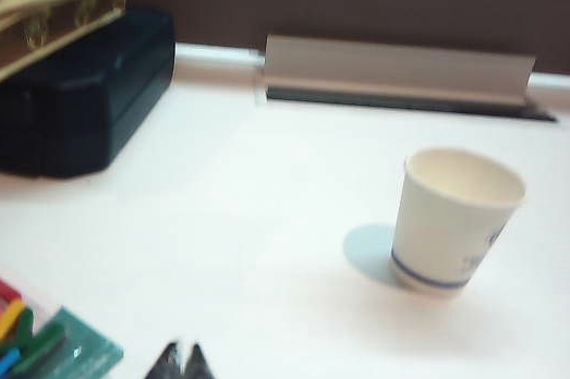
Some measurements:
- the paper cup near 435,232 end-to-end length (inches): 4
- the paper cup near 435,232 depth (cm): 31
